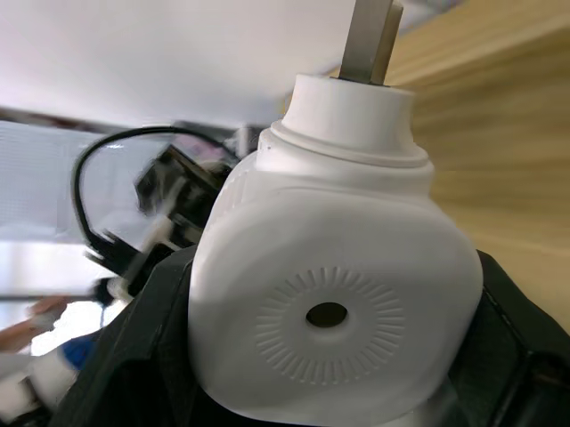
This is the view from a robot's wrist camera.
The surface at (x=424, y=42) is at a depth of thirty-three centimetres.
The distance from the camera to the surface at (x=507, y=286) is seven centimetres.
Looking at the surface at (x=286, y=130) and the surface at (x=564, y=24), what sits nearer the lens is the surface at (x=286, y=130).
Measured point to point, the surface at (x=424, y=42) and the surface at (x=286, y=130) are thirty-three centimetres apart.
